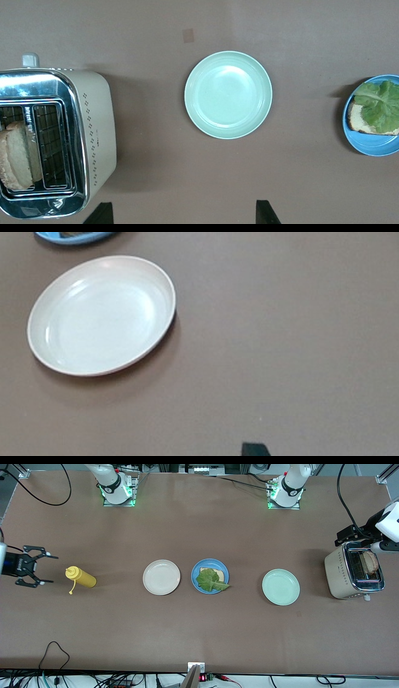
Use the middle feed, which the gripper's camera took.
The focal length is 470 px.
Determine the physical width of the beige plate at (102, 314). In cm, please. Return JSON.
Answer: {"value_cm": 19.9}
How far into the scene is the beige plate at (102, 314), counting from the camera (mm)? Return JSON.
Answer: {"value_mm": 621}
